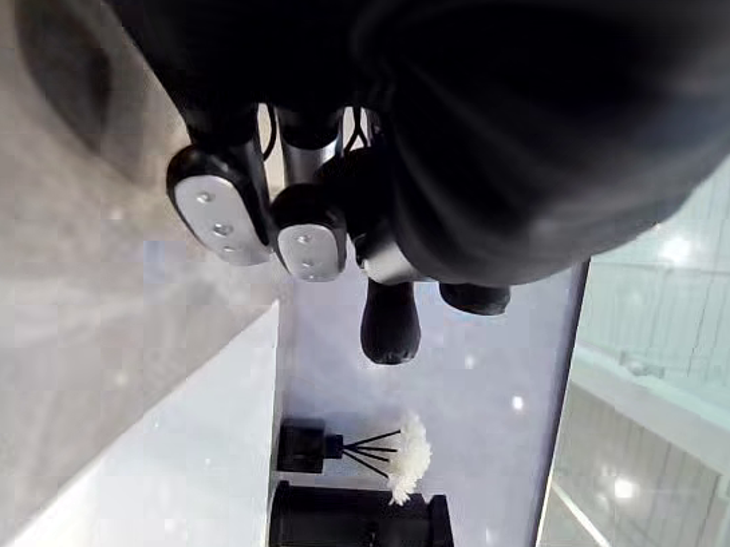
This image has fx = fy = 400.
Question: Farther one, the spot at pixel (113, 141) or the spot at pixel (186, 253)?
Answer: spot at pixel (186, 253)

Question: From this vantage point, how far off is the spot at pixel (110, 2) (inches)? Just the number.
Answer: 2.3

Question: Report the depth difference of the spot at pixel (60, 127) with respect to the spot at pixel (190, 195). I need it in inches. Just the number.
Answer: -0.9

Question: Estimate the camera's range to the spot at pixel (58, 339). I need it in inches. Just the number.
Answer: 2.8

